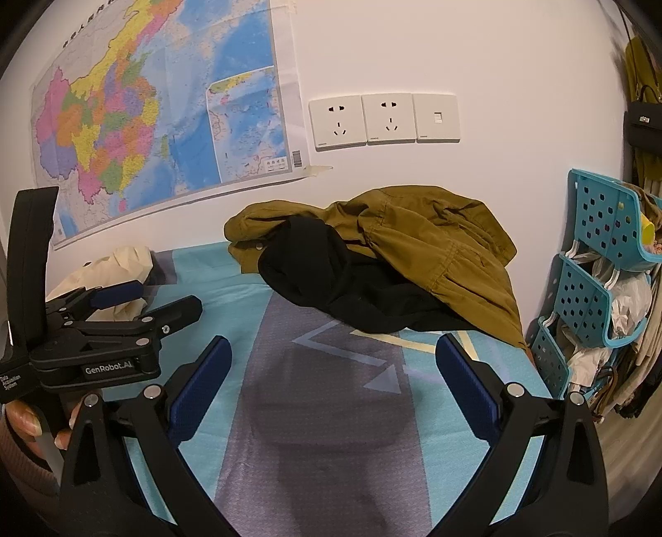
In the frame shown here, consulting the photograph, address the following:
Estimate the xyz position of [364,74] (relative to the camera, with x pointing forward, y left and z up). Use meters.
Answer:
(0.294, -0.043, 0.287)

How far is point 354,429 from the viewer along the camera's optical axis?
18.7cm

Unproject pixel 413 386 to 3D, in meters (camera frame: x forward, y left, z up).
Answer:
(0.213, -0.074, -0.111)

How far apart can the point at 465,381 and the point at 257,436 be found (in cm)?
19.3

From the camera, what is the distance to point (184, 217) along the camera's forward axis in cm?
43.1

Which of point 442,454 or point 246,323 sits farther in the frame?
point 246,323

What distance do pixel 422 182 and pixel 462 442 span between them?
37.4 centimetres

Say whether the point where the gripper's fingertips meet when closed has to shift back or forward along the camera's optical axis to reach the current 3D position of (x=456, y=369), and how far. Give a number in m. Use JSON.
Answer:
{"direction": "back", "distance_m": 0.040}

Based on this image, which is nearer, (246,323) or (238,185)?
(246,323)

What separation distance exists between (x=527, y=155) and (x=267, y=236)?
1.609 ft

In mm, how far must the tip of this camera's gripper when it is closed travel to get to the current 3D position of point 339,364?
136

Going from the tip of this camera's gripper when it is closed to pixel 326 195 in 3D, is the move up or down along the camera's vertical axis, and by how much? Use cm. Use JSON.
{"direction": "up", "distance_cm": 15.7}

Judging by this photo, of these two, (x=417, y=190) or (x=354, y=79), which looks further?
(x=417, y=190)

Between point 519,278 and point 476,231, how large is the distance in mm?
226

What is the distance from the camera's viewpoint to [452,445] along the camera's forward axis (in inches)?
6.15

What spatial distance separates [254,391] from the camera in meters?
0.231

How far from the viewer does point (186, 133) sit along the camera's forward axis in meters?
0.345

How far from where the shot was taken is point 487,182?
1.245ft

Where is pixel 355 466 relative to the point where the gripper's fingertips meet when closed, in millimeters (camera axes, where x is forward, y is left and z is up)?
(28, -15, -122)

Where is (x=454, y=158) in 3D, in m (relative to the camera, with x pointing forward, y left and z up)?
(0.362, -0.200, 0.182)

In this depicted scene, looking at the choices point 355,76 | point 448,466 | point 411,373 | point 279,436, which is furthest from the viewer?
point 355,76

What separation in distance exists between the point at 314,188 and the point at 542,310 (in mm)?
700

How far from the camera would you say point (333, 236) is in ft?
1.026

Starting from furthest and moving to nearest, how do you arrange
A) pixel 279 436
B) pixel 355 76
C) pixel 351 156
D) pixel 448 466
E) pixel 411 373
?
pixel 351 156 > pixel 355 76 > pixel 411 373 > pixel 279 436 > pixel 448 466

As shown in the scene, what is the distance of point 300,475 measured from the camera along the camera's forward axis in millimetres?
154

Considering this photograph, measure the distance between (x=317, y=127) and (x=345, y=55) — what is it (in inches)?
5.04

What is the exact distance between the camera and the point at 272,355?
27.1cm
